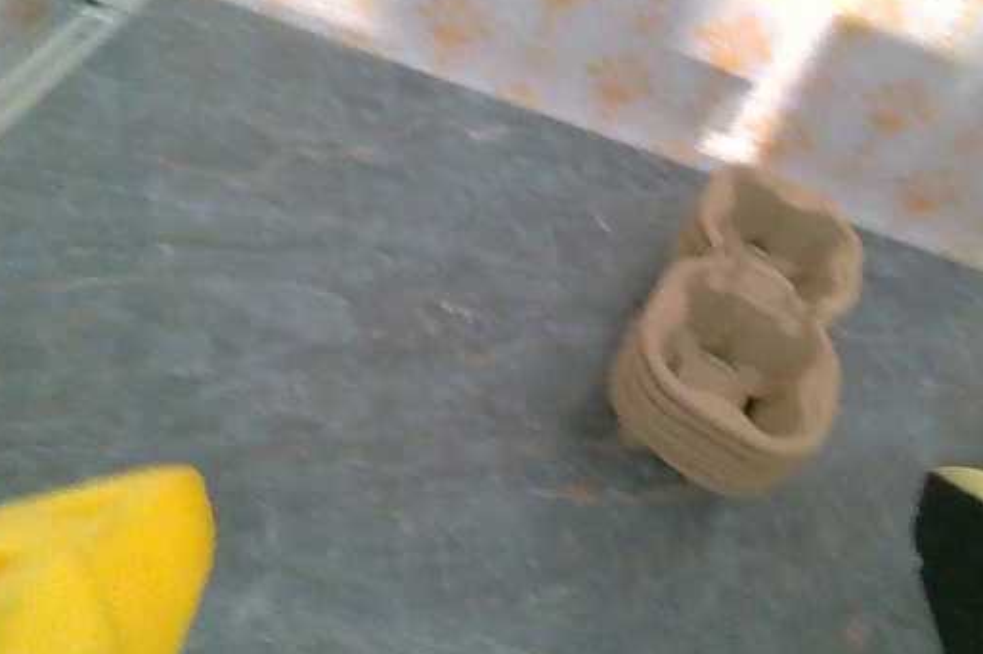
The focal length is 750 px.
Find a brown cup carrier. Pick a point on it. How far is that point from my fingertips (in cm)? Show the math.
Where the fingertips would meet: pixel (556, 511), depth ~ 9.4 cm
Brown cup carrier: pixel (737, 383), depth ~ 42.4 cm
Forward = object depth - fingertip depth = 42.4 - 9.4 = 33.0 cm
Right of the fingertips ~ 10.6 cm
Down from the fingertips ~ 5.0 cm
Total distance = sqrt(forward**2 + right**2 + down**2) = sqrt(33.0**2 + 10.6**2 + 5.0**2) = 35.0 cm
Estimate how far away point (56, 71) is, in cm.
48.8
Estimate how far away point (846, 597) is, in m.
0.410
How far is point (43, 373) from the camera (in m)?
0.359
